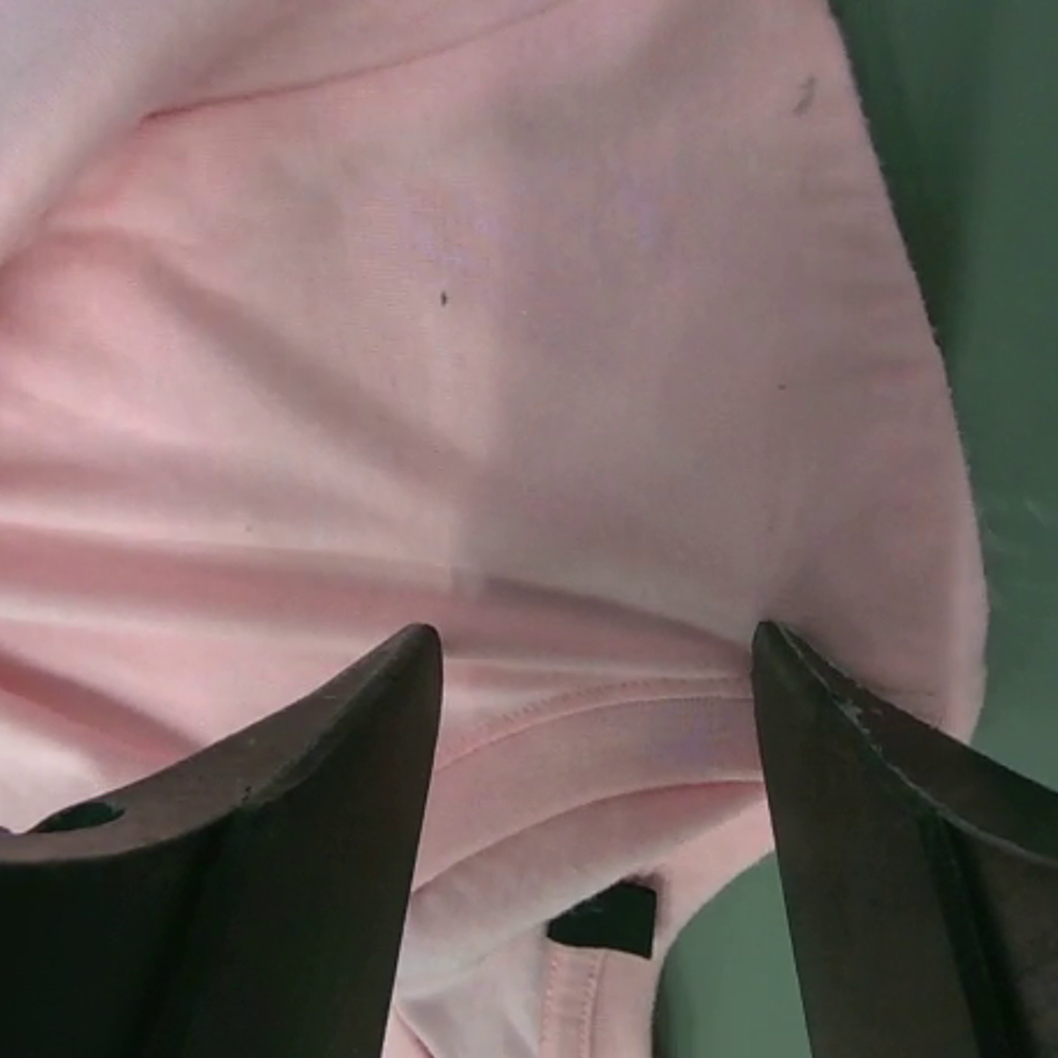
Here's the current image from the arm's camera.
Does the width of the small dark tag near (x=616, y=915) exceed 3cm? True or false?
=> false
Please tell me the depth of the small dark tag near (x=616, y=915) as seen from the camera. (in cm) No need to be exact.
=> 17cm
